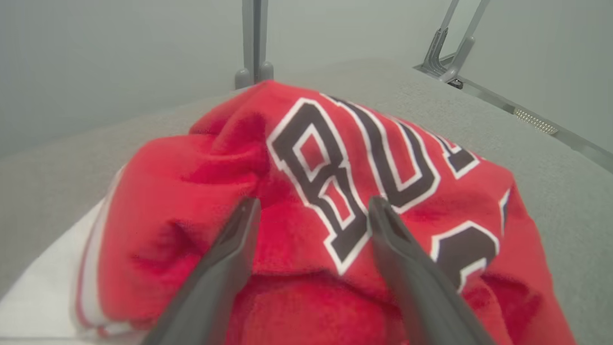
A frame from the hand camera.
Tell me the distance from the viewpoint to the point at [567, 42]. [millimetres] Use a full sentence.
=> Looking through the camera, the point at [567, 42] is about 695 millimetres away.
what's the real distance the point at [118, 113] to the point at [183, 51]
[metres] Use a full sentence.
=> The straight-line distance between the point at [118, 113] and the point at [183, 51] is 0.175 metres.
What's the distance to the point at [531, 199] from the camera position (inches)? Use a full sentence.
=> The point at [531, 199] sits 11.6 inches from the camera.
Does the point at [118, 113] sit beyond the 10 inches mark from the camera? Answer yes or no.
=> Yes
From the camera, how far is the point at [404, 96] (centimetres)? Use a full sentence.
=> The point at [404, 96] sits 43.4 centimetres from the camera.
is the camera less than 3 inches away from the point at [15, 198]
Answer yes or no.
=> No
